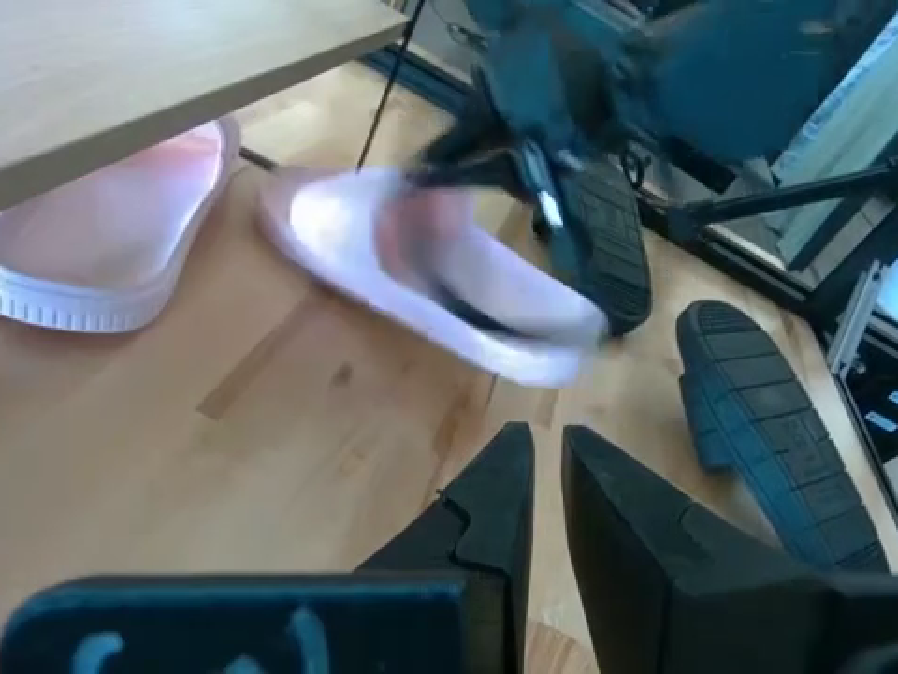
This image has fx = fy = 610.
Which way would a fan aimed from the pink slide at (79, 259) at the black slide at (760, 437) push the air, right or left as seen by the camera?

Right

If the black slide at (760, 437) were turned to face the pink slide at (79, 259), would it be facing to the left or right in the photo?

Left

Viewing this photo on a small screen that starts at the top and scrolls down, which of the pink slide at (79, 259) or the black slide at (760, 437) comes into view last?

The black slide

